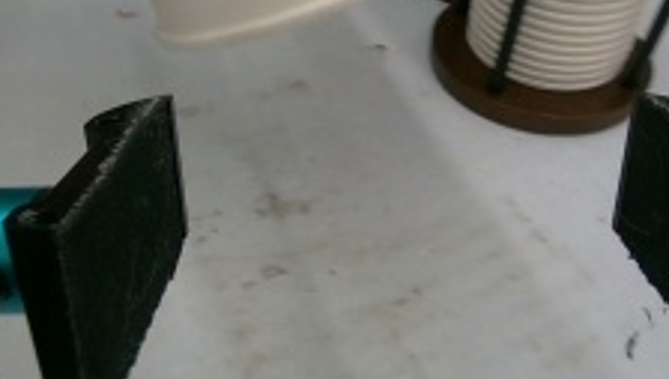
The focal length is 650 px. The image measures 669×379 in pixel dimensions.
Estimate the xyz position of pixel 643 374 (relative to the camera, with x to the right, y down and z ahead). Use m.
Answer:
(0.099, 0.059, 0.207)

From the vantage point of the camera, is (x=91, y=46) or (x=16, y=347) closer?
(x=16, y=347)

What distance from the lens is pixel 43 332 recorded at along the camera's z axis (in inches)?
2.97

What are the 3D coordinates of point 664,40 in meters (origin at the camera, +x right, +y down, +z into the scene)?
(0.176, -0.080, 0.339)

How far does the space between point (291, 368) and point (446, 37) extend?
0.18 meters

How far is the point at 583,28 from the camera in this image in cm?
26.6

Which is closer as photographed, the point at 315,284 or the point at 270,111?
the point at 315,284

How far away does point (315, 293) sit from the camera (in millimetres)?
226

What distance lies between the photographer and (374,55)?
323mm

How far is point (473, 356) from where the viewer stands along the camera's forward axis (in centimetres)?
21.0

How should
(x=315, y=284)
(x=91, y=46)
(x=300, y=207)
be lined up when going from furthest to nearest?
(x=91, y=46)
(x=300, y=207)
(x=315, y=284)

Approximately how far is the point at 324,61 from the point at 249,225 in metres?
0.11

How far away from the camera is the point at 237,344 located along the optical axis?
212 millimetres

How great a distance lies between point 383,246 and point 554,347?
0.224 feet

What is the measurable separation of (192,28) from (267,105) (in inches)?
5.25

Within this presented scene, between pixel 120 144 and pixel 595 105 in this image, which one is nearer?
pixel 120 144

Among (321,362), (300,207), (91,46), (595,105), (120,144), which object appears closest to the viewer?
(120,144)

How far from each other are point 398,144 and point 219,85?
0.298 ft

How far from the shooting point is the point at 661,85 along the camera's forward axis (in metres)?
0.31

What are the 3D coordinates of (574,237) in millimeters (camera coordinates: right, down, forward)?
(92, 18, 245)

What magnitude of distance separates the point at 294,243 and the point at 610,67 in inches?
6.40

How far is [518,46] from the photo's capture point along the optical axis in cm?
27.9

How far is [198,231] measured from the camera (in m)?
0.24
